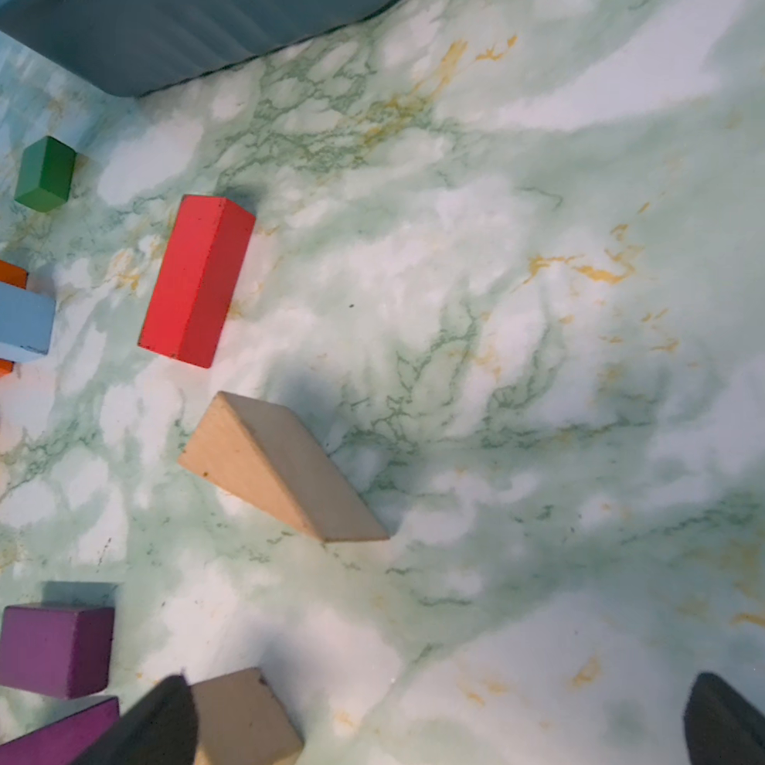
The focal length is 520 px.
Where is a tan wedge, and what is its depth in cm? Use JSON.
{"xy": [273, 467], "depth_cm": 13.5}
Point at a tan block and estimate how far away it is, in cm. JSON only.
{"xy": [247, 748], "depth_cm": 13.7}
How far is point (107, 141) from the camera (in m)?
0.28
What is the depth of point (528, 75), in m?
0.16
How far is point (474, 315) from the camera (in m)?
0.15
